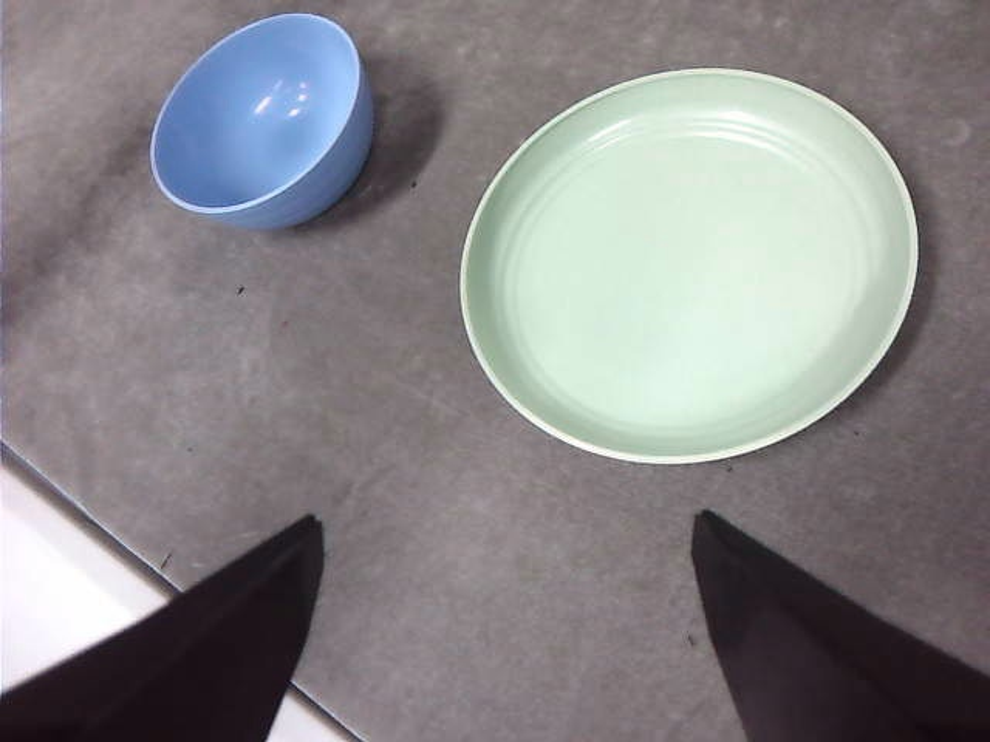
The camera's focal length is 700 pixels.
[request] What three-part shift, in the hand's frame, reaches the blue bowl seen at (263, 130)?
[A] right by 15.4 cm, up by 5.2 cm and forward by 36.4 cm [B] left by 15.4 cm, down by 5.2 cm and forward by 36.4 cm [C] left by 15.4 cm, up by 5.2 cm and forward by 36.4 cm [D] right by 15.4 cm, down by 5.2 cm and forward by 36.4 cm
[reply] [C]
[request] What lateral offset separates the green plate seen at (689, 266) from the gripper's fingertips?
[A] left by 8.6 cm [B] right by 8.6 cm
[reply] [B]
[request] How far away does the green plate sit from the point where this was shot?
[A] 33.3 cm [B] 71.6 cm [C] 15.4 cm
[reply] [A]
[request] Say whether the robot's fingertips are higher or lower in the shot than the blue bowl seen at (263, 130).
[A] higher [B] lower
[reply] [B]
